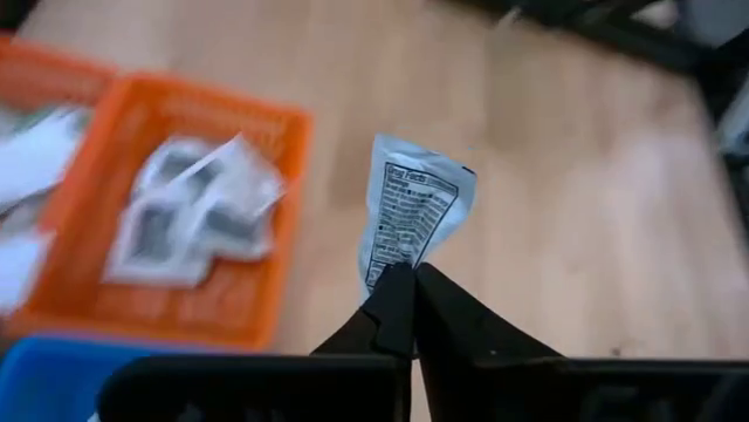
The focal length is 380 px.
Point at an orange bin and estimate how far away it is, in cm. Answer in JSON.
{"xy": [219, 314], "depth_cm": 23.8}
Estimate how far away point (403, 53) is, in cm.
37.4
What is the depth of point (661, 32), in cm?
49.6
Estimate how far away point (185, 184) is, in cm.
24.5
